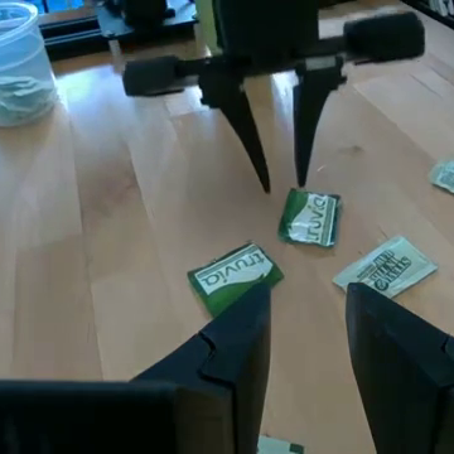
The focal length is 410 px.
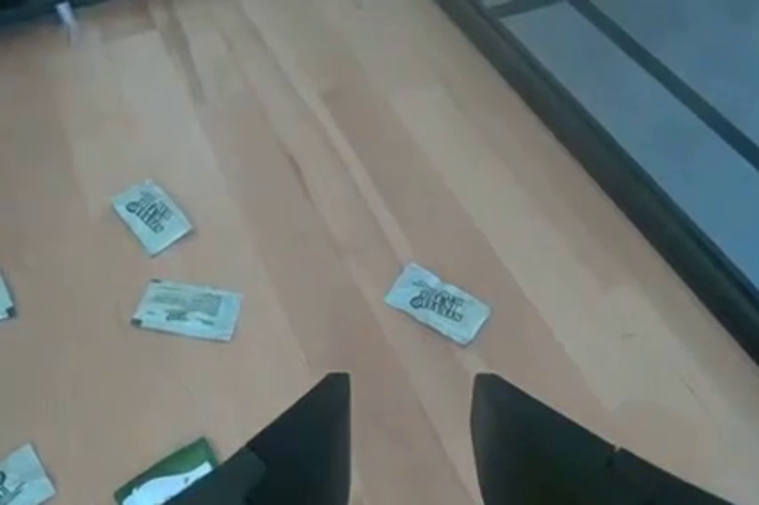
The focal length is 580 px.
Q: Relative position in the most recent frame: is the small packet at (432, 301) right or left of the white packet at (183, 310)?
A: right
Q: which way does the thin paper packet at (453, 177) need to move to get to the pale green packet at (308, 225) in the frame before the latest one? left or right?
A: left
